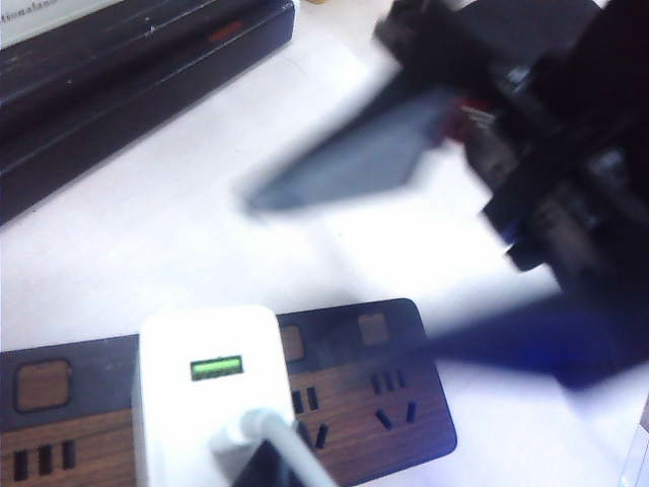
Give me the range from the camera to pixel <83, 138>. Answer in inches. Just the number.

8

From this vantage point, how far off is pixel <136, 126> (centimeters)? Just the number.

22

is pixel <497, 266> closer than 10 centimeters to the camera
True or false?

false

